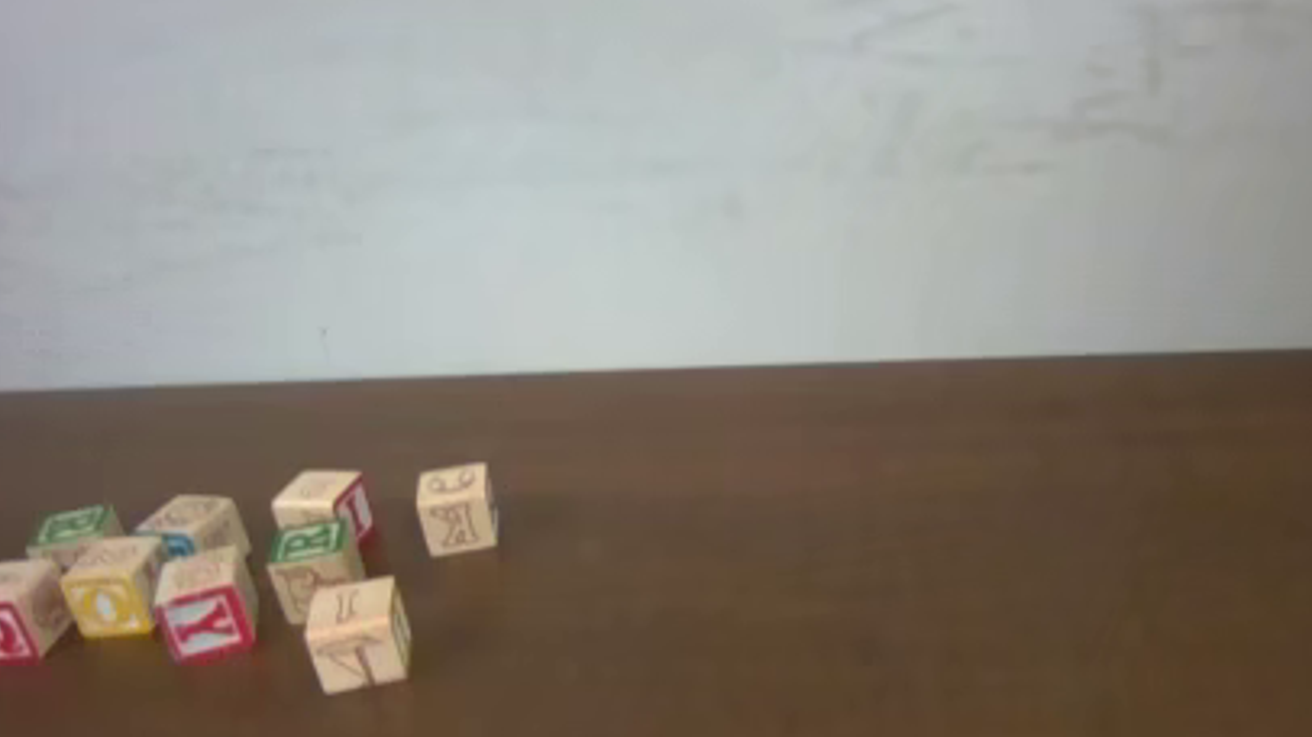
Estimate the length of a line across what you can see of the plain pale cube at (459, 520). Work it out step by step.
Actual span ≈ 3.7 cm
Opposite edges: (451, 470), (465, 550)
Apparent span = √((465 - 451)² + (550 - 470)²) = 81 px
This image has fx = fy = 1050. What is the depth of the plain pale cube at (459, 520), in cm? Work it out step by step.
Distance = focal length × actual span / apparent span = 1050 × 3.7 / 81 = 48.0 cm
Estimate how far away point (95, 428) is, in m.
0.631
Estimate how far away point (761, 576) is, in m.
0.445
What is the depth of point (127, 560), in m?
0.434
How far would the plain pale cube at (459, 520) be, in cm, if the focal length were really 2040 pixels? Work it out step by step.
Distance = focal length × actual span / apparent span = 2040 × 3.7 / 81 = 93.2 cm
